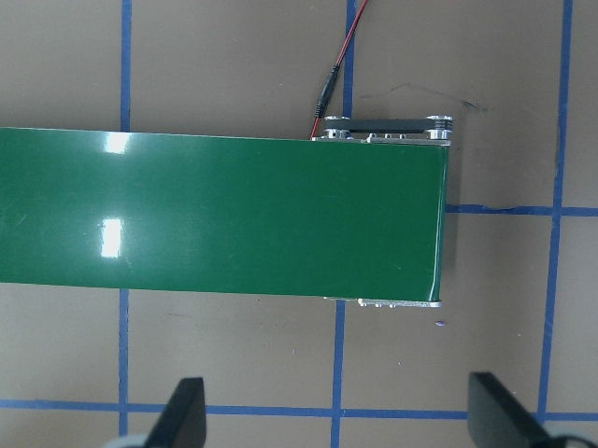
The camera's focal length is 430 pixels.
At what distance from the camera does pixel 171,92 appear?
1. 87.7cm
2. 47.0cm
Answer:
2
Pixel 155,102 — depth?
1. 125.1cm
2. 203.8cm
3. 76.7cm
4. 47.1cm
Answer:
4
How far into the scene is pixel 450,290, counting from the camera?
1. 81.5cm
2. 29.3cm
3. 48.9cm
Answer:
3
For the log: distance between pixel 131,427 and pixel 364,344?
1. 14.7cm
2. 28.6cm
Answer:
2
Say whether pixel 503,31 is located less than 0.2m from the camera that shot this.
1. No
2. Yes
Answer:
1
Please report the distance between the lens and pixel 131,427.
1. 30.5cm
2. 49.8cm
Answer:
2
